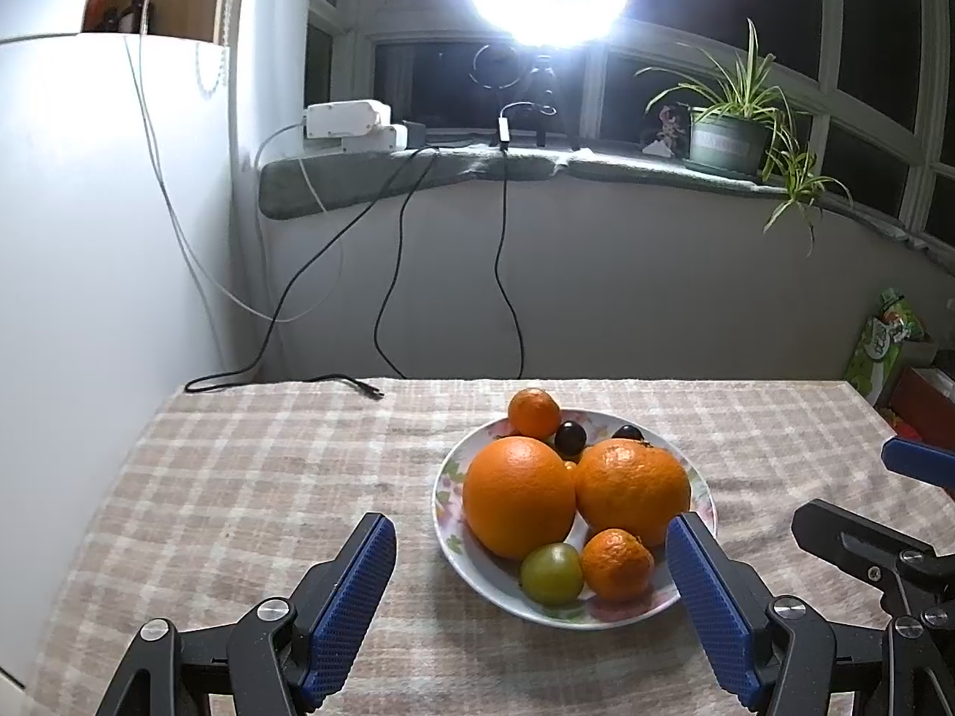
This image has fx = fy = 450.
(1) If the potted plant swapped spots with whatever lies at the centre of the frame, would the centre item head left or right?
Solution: Right
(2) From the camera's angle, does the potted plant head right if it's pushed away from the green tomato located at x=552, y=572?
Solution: Yes
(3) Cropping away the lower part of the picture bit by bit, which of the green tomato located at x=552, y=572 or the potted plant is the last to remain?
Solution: The potted plant
